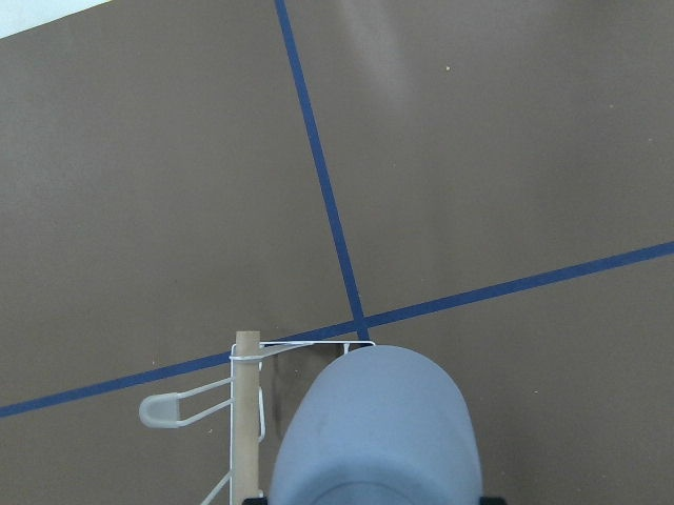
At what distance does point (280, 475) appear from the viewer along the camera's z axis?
0.157 metres

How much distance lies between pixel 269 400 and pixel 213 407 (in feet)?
0.174

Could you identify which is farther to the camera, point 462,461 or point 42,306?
point 42,306

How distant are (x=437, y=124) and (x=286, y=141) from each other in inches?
5.64

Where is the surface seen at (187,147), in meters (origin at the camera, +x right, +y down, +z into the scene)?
(-0.149, -0.107, 0.488)

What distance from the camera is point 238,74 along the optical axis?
489 millimetres

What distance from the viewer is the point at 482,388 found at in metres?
0.419

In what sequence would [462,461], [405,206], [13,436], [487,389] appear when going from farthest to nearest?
[13,436] > [405,206] > [487,389] > [462,461]

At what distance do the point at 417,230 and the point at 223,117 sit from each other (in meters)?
0.222

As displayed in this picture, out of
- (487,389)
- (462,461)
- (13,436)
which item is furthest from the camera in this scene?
(13,436)

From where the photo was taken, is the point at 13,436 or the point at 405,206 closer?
the point at 405,206

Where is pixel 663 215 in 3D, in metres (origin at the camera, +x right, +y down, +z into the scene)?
(0.278, -0.034, 0.414)

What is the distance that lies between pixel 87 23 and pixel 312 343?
418mm

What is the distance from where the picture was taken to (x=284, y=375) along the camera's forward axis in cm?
44.3

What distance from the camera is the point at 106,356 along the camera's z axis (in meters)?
0.472

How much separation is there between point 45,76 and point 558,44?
20.50 inches

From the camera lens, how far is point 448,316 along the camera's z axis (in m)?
0.431

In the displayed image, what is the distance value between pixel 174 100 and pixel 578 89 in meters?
0.386

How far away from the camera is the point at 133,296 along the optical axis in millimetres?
476

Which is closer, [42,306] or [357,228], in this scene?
[357,228]

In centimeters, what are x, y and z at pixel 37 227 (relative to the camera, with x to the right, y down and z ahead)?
(-30.8, -2.8, 50.1)

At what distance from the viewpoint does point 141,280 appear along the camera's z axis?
47.7cm

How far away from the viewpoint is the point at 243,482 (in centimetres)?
26.2
